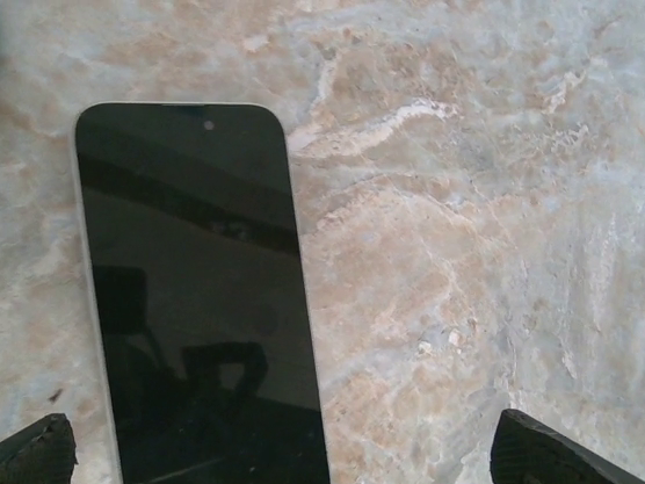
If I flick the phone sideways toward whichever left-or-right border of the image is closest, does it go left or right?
left
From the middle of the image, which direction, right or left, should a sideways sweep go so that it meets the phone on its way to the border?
left
